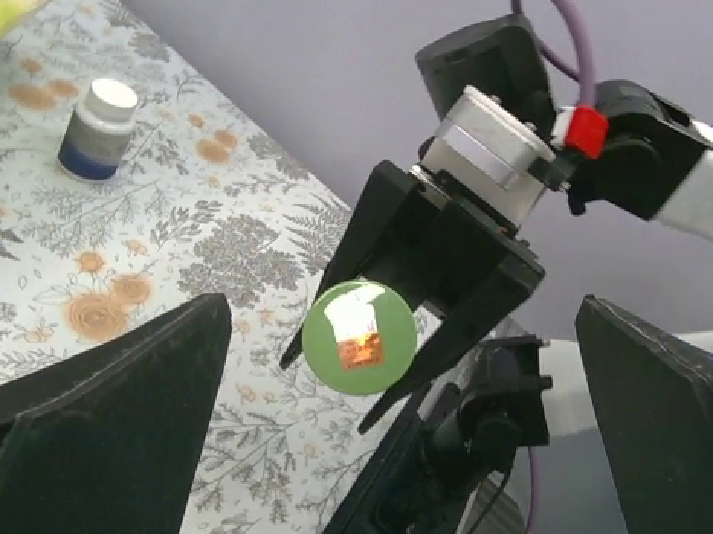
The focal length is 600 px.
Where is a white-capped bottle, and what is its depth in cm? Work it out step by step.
Location: (96, 138)
Opposite edges: (81, 177), (119, 82)
Size in pixels = √((119 - 81)² + (177 - 82)²) = 102 px
Real size ≈ 9.2 cm
Distance = focal length · real size / size in pixels = 600 · 9.2 / 102 = 54.1 cm
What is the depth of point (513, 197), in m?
0.283
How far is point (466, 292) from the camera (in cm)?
32.2
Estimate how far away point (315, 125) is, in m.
0.795
